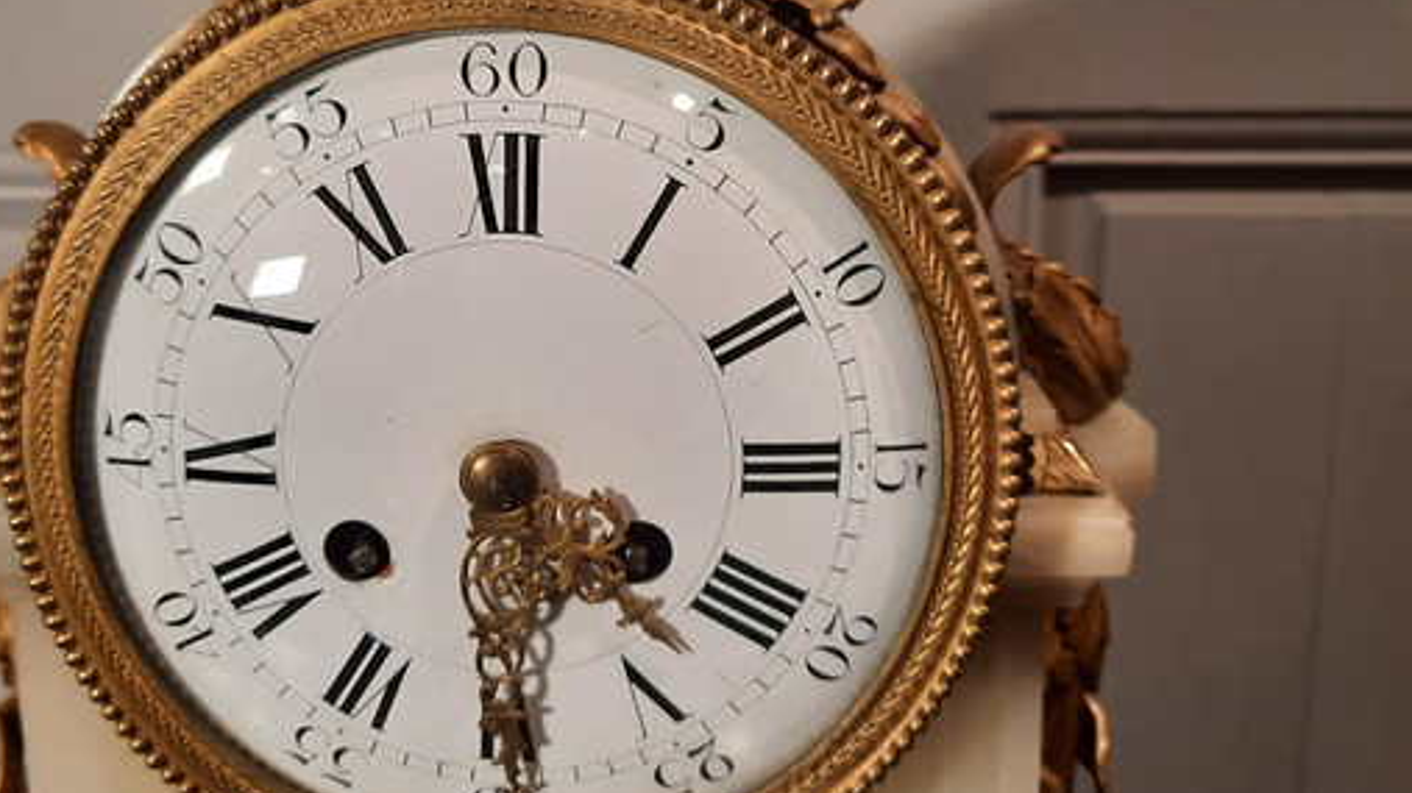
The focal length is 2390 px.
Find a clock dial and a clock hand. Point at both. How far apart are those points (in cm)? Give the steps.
Clock dial: at (541, 338), depth ≈ 31.2 cm
Clock hand: at (533, 582), depth ≈ 31.4 cm
Gap in the image plane ≈ 3.2 cm
Depth gap = 31.4 − 31.2 = 0.2 cm
Straight-line distance = √(gap in the image plane² + depth gap²) = √(3.2² + 0.2²) = 3.2 cm
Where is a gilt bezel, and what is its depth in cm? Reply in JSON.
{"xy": [628, 23], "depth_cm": 30.5}
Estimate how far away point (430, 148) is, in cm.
30.8
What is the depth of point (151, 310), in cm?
31.6
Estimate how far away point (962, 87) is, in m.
0.474
